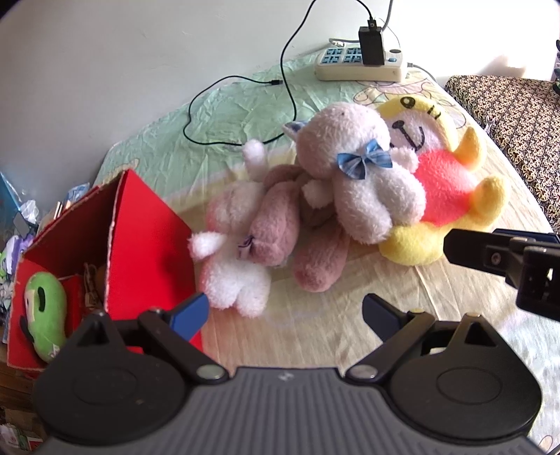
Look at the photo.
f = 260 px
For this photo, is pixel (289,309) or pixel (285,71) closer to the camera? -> pixel (289,309)
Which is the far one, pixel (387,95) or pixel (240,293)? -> pixel (387,95)
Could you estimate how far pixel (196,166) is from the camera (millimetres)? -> roughly 389 millimeters
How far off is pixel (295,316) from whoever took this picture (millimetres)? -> roughly 235 millimeters
